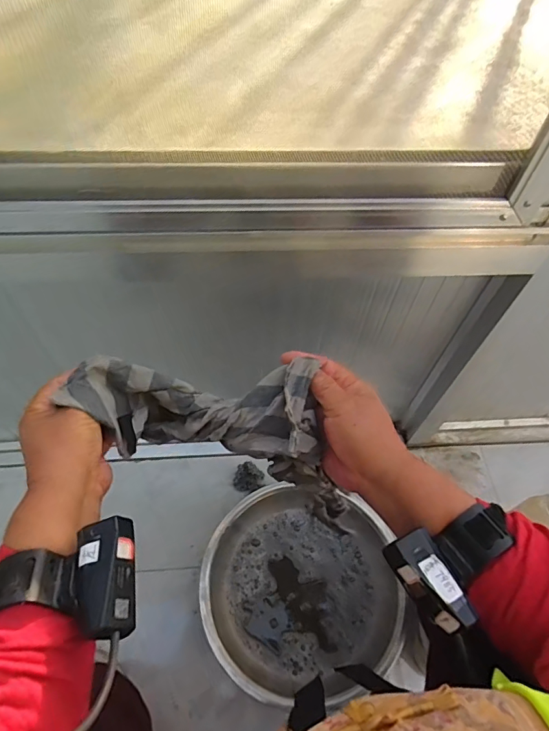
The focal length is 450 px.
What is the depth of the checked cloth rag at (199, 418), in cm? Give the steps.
Edge pixels: (52, 399), (344, 501)
True size ≈ 27.8 cm
Size in the image = √((344 − 52)² + (501 − 399)²) = 309 px
Depth = focal length × true size ÷ size in the image = 450 × 27.8 ÷ 309 = 40.5 cm
